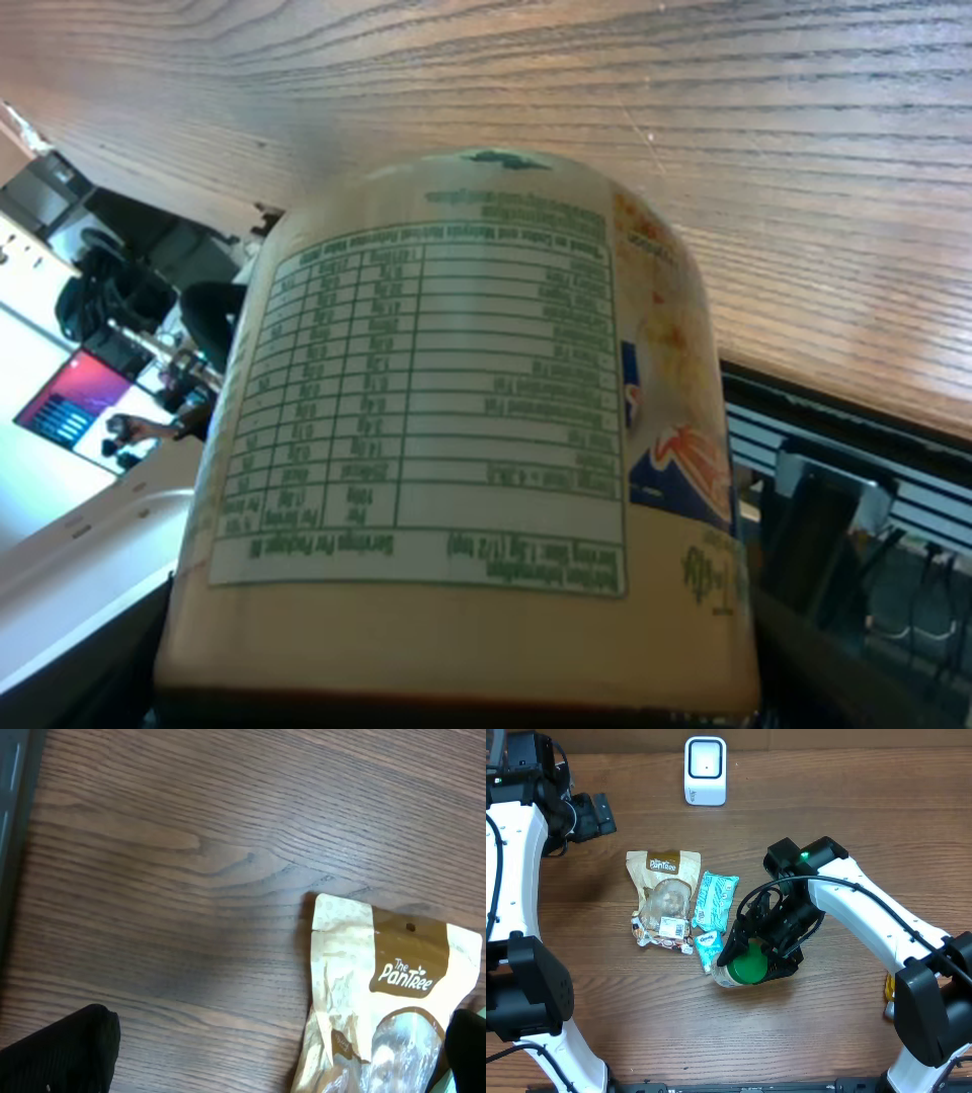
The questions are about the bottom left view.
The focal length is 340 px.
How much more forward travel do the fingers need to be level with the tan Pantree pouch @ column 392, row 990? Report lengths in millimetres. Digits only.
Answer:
119
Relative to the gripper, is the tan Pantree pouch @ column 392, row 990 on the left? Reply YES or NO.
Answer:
NO.
